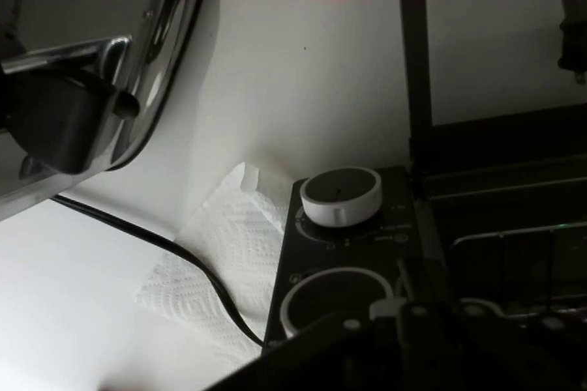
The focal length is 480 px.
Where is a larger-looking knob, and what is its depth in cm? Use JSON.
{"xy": [340, 194], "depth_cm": 23.7}
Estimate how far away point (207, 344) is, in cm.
39.1
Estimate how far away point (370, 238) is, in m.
0.234
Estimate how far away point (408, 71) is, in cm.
24.9
